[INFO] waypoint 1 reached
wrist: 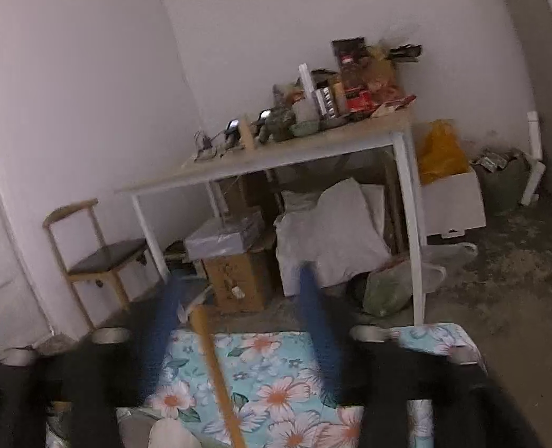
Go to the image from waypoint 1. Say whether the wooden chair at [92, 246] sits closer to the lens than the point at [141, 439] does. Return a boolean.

false

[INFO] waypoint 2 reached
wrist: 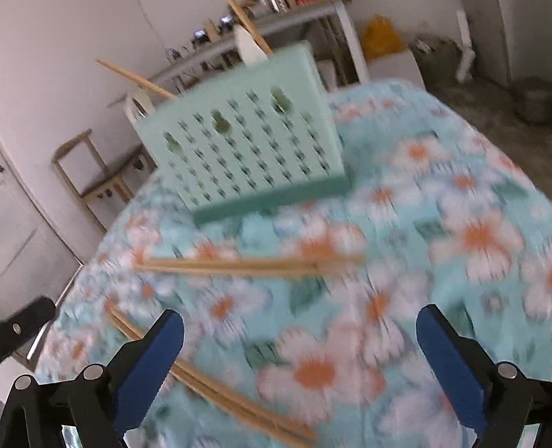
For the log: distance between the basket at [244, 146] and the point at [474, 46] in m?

2.26

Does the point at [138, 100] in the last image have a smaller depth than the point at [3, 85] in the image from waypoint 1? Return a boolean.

true

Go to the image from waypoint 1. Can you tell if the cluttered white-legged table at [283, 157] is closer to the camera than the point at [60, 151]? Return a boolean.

true

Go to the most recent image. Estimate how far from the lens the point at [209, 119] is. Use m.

0.25

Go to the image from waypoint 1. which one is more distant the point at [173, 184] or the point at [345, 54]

point at [345, 54]

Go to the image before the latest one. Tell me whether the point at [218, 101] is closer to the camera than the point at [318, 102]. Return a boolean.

false

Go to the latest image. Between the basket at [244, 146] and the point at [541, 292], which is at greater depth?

basket at [244, 146]

